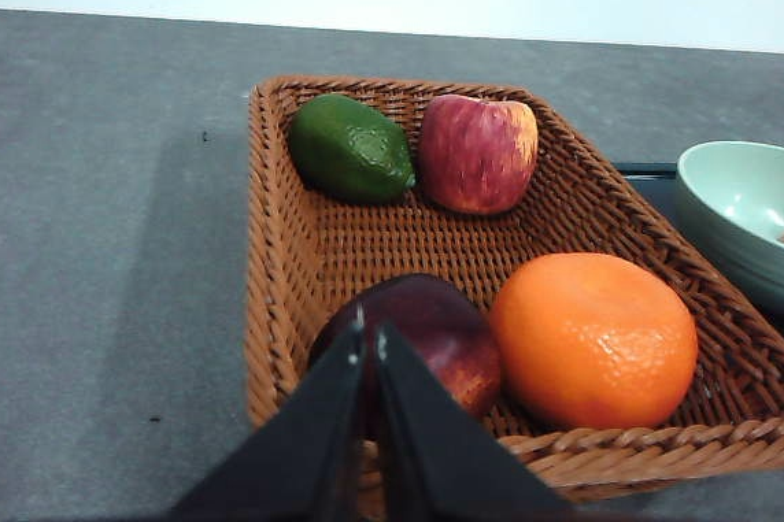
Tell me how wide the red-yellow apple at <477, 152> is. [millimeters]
67

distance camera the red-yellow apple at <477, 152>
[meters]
0.341

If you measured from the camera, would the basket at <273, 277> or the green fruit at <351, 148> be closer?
basket

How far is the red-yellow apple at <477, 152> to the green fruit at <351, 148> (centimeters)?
7.0

